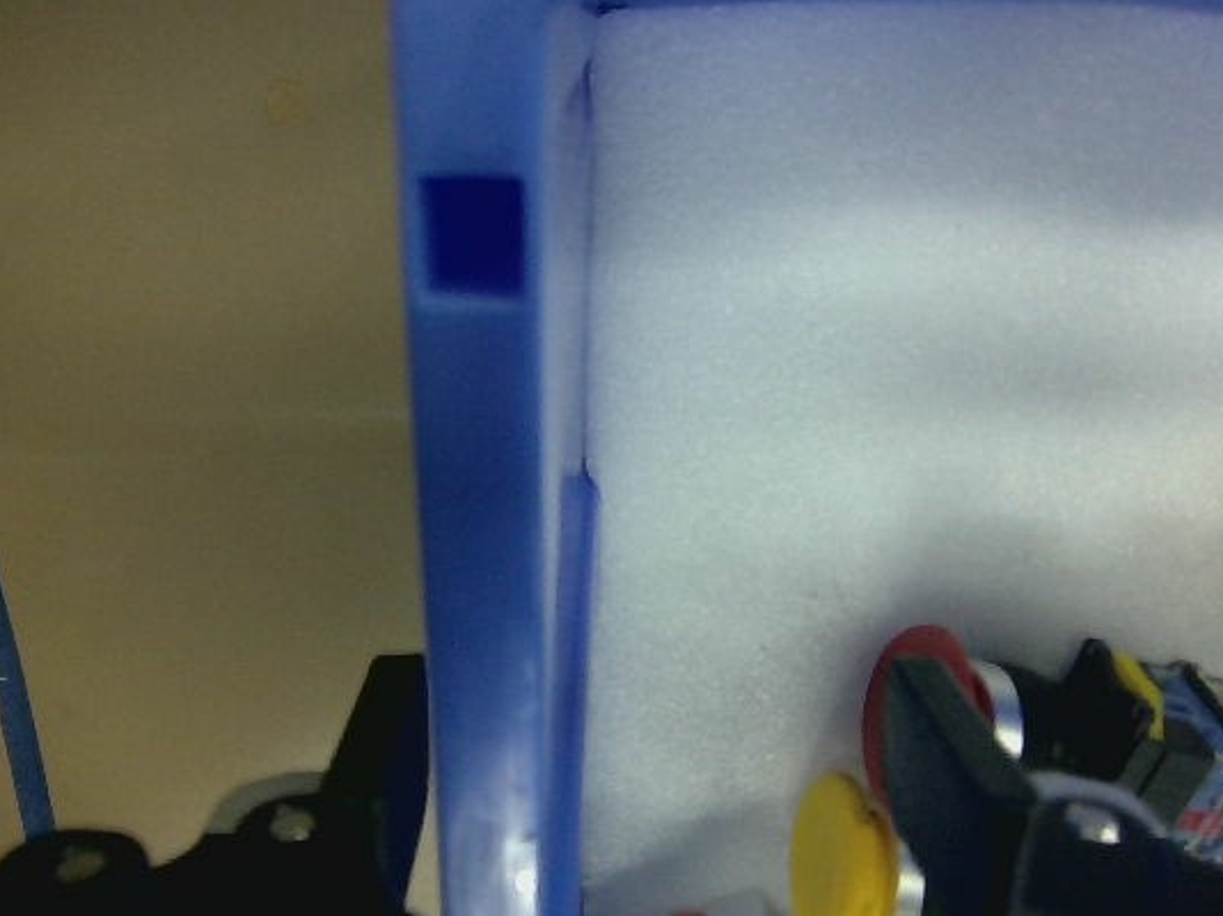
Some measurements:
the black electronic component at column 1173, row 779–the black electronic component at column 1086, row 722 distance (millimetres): 16
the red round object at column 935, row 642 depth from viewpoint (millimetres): 205
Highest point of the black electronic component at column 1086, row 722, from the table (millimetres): 55
